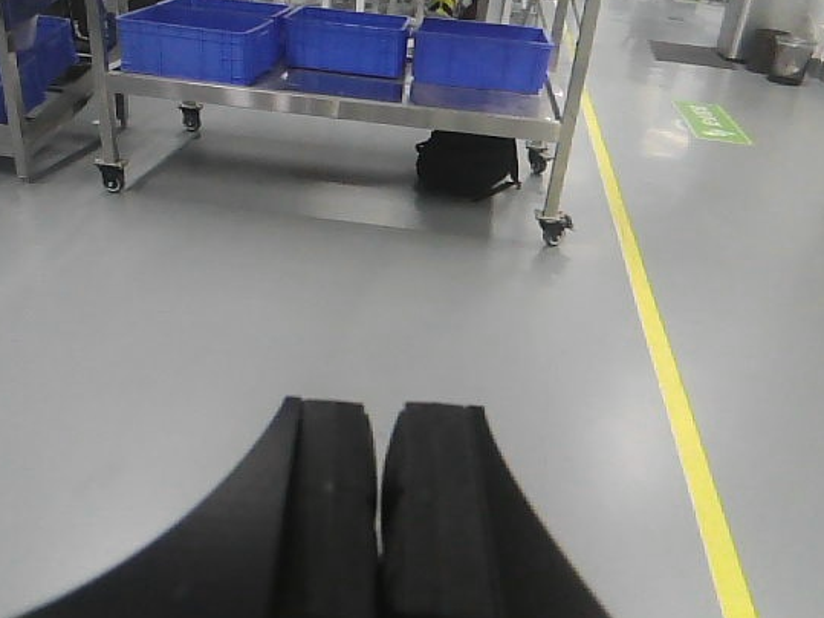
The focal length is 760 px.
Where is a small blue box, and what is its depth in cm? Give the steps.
Location: (474, 54)
Edge pixels: (414, 49), (547, 61)
Size in the image = √((547 − 414)² + (61 − 49)²) = 134 px
Physical size ≈ 42.7 cm
Distance = focal length × physical size / size in the image = 760 × 42.7 / 134 = 242.2 cm
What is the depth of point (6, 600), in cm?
113.8
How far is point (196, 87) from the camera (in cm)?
230.1
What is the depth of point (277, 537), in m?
0.085
